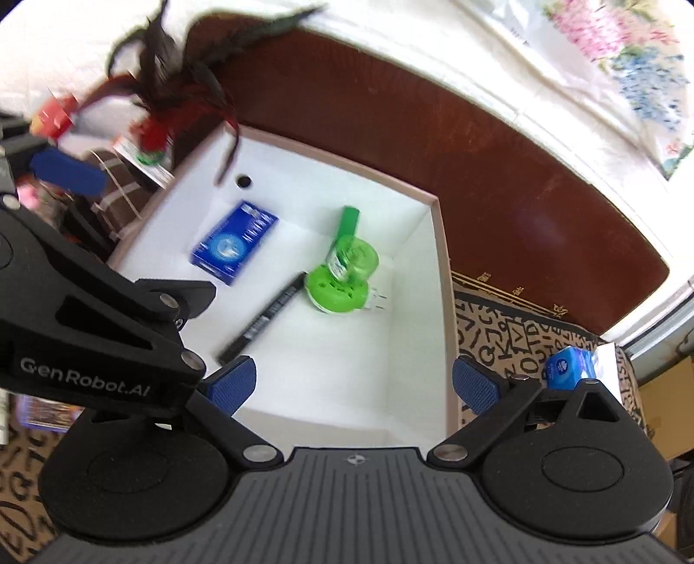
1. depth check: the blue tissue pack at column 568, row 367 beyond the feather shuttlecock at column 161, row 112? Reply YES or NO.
YES
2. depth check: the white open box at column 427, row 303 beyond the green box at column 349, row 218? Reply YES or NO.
NO
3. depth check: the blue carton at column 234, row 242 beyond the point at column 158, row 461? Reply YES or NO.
YES
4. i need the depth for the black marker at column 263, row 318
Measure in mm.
315 mm
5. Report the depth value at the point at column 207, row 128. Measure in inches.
11.9 in
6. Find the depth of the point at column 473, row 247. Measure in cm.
42.4 cm
